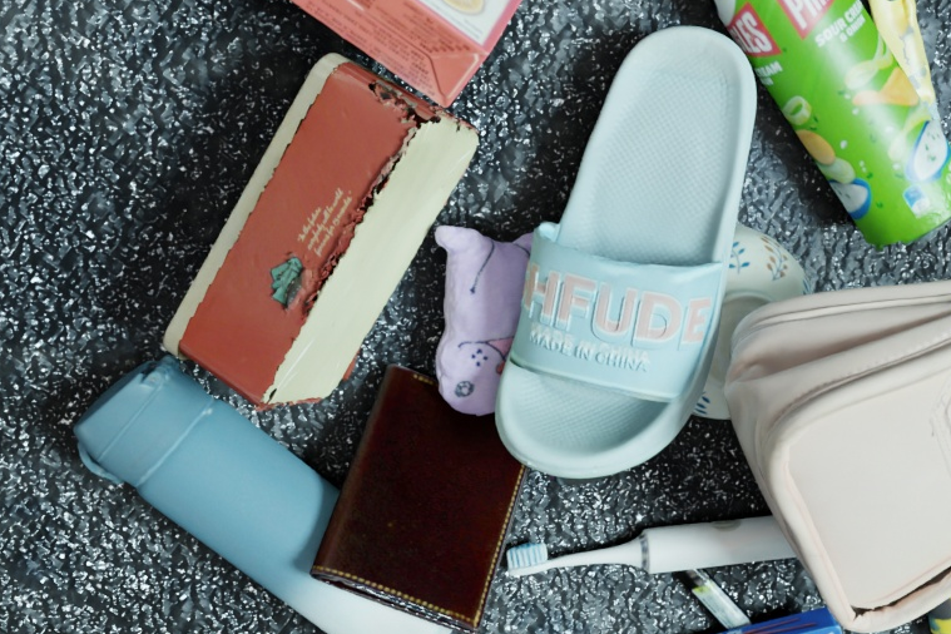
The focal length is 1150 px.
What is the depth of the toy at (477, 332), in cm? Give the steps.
Edges: (481, 233), (465, 414)
True span ≈ 10.0 cm
Span in pixels = √((481 − 465)² + (414 − 233)²) = 182 px
Distance = focal length × true span ÷ span in pixels = 1150 × 10.0 ÷ 182 = 63.2 cm
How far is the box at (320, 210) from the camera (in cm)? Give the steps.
Edges: (405, 90), (234, 390)
True span ≈ 17.3 cm
Span in pixels = √((405 − 234)² + (390 − 90)²) = 345 px
Distance = focal length × true span ÷ span in pixels = 1150 × 17.3 ÷ 345 = 57.7 cm
